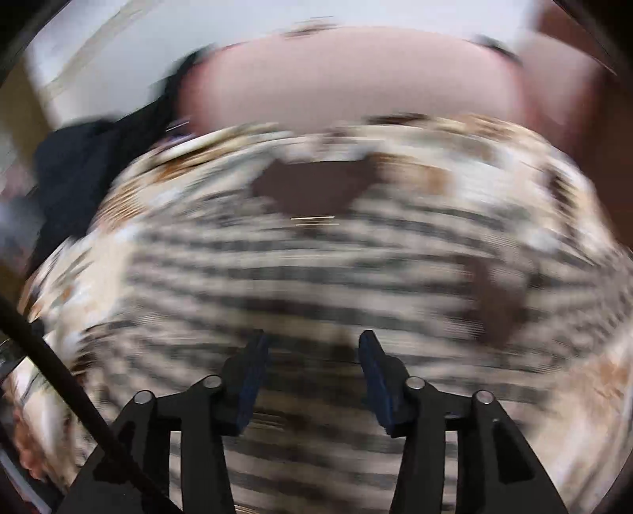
**In this picture, how far from the camera is point 187,272? No need to be exact. Tell me briefly.**
Looking through the camera, point 187,272 is about 0.23 m away.

**How far off is point 187,272 from point 380,476? No need to be exact. Tell me briefly.**
The straight-line distance between point 380,476 and point 187,272 is 0.25 m.

**Distance of point 441,309 from the lens? No need to be exact. Tell me briefly.**
Point 441,309 is at a depth of 0.17 m.

**Please report how much more distance separates the camera from point 256,297 than from point 419,328. No need to be exact. Tell me briefly.**
Relative to point 419,328, point 256,297 is further back by 0.04 m.

**Is distance camera to point 372,68 smaller than 0.6 m? True or false?**
True.

**How much distance separates the camera from point 380,476? No need to be exact. Tell me briefly.**
Point 380,476 sits 0.12 m from the camera.

**Give me the range from the camera to point 356,308. No need to be exact. Tell me briefly.**
The camera is separated from point 356,308 by 0.18 m.

